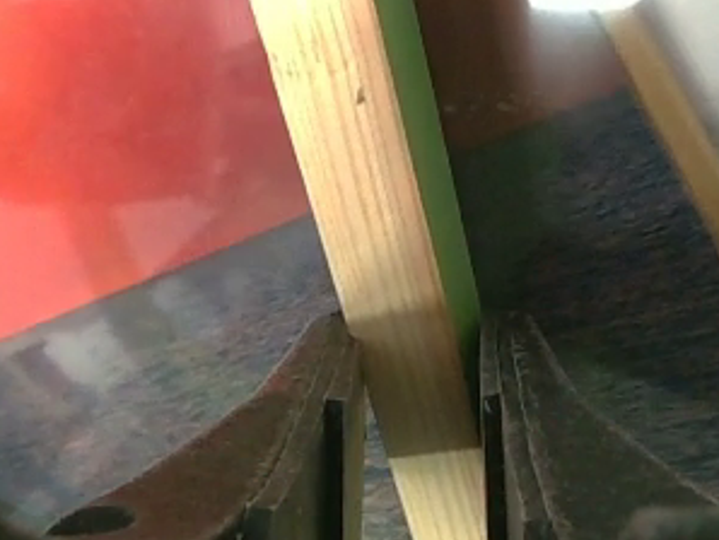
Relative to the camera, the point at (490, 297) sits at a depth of 15.8 centimeters.
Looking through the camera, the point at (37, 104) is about 19.8 centimeters away.
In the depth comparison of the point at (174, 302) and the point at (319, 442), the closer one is the point at (319, 442).
